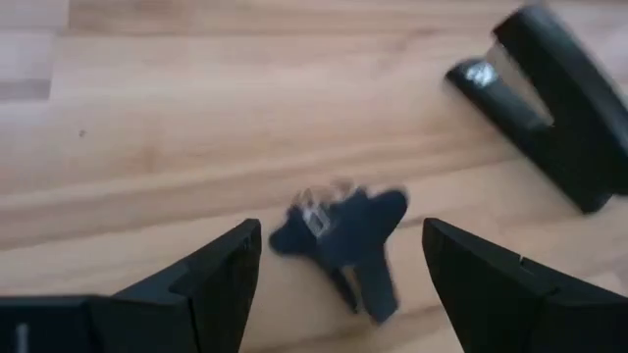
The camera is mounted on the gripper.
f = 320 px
<question>How far away from the fingertips is the dark staple remover at <342, 235>?</question>
<answer>roughly 0.8 centimeters</answer>
